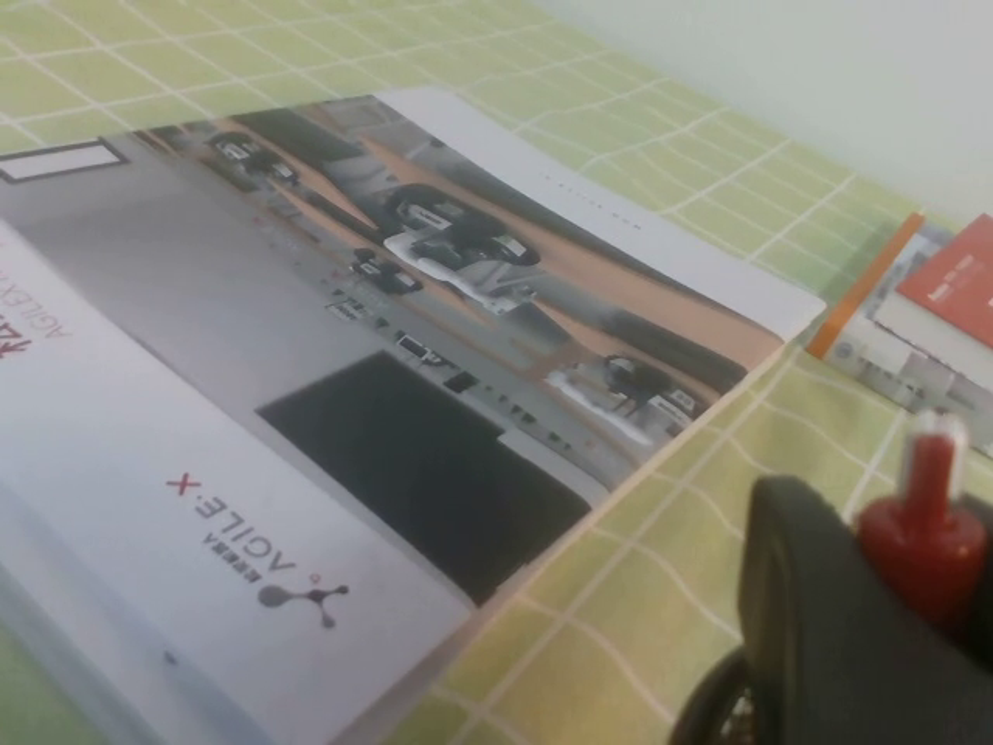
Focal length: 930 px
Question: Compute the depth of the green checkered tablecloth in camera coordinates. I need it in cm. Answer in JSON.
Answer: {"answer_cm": 25}

